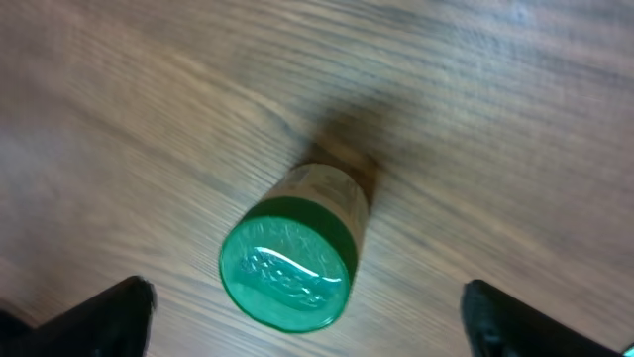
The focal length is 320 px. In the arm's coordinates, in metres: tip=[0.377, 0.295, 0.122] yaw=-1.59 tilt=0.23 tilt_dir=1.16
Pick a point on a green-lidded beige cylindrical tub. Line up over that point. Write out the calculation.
Green-lidded beige cylindrical tub: at (291, 247)
Going straight down, the gripper lands at: (356, 167)
Error right in the image ~ -0.020 m
Error up in the image ~ -0.013 m
Image right, in the arm's axes = (cos(yaw), sin(yaw)) = (cos(-1.59), sin(-1.59)) = (-0.019, -1.000)
Image up, in the arm's axes = (-sin(yaw), cos(yaw)) = (1.000, -0.019)
Move = error right * image right + error up * image up = -0.020 * (-0.019, -1.000) + (-0.013) * (1.000, -0.019) = (-0.013, 0.020) m
New position = tip + move = (0.377, 0.295) + (-0.013, 0.020) = (0.364, 0.315) m
Distance to move = sqrt((-0.013)**2 + 0.020**2) = 0.024 m
Lined up already (within 0.02 m)? 0.024 >= 0.02, so no
